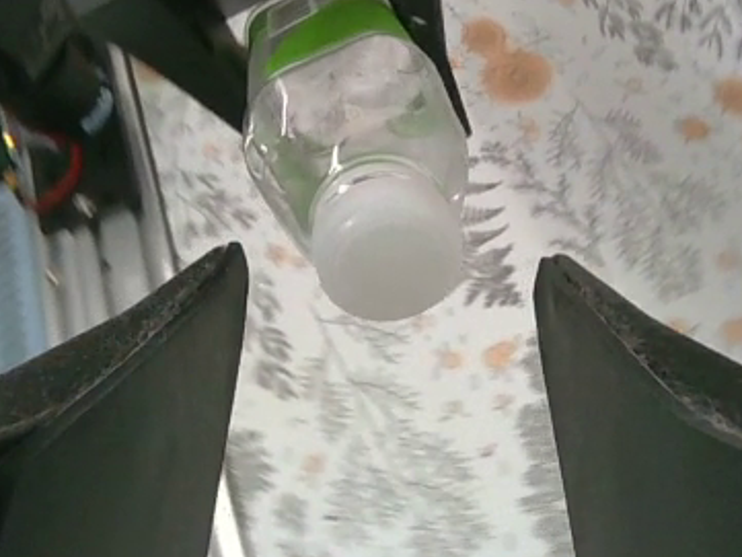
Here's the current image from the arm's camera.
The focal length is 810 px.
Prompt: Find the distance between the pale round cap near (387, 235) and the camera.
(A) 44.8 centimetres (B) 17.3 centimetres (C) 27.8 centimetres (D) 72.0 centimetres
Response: B

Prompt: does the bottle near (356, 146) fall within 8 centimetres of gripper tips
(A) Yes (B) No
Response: A

